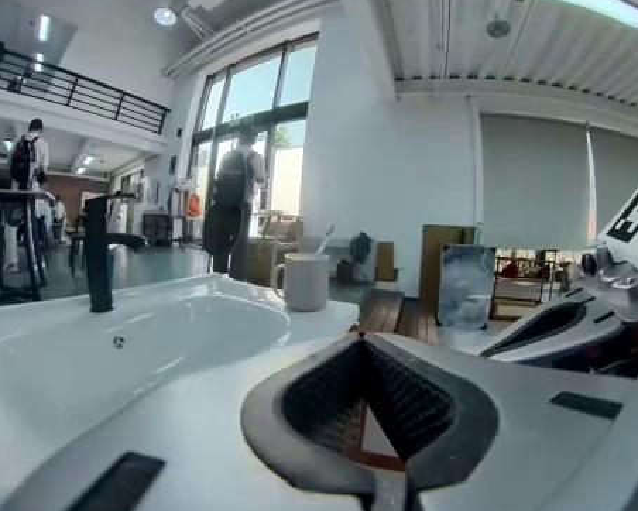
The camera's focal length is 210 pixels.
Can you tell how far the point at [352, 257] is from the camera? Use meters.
Roughly 2.669 m
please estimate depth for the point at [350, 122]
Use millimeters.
Roughly 2771 mm
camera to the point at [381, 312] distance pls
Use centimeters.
Roughly 196.1 cm
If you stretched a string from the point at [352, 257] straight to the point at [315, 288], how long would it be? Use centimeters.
Roughly 229.5 cm
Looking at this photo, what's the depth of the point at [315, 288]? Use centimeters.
Roughly 41.3 cm
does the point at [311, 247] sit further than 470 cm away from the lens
No
